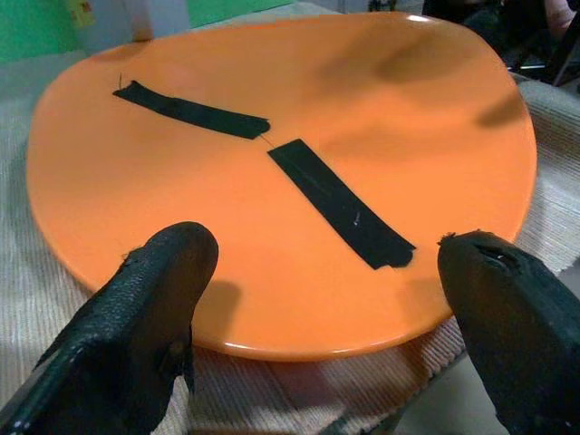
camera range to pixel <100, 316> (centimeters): 6
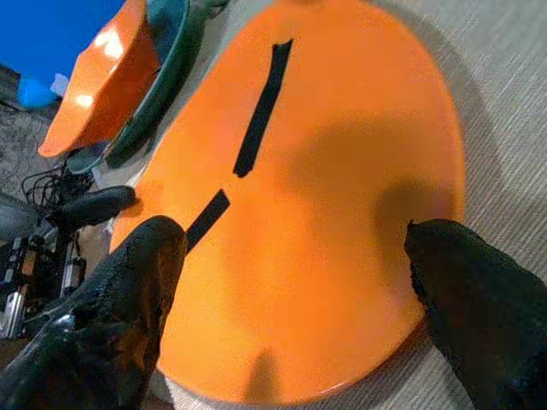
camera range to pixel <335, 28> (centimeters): 19
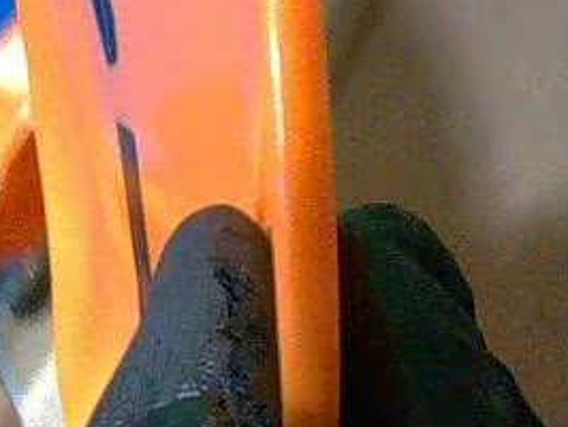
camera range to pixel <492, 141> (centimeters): 23
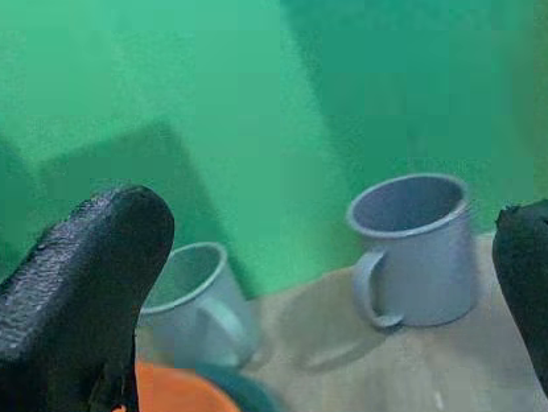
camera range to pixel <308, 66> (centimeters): 40
